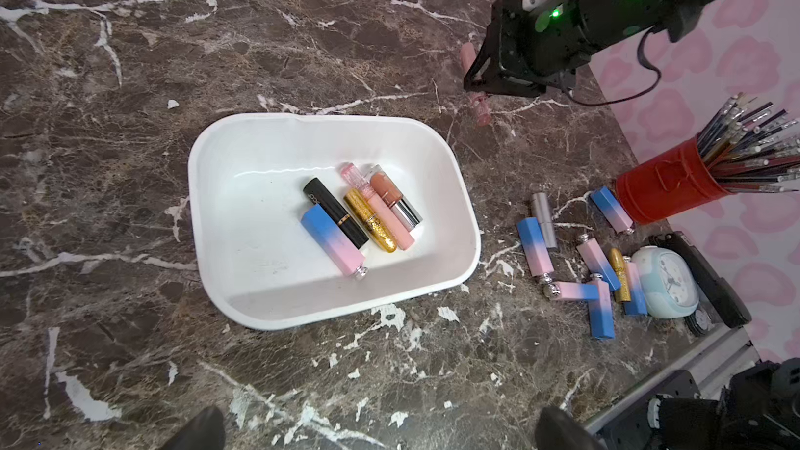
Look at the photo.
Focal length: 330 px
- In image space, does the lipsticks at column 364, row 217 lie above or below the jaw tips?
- The lipsticks at column 364, row 217 appears above the jaw tips in the picture.
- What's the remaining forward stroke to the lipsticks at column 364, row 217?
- 247 millimeters from the fingertips.
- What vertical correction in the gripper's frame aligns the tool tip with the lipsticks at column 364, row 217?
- It's 49 millimeters down.
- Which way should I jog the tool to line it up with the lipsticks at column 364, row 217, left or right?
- Easy: left.
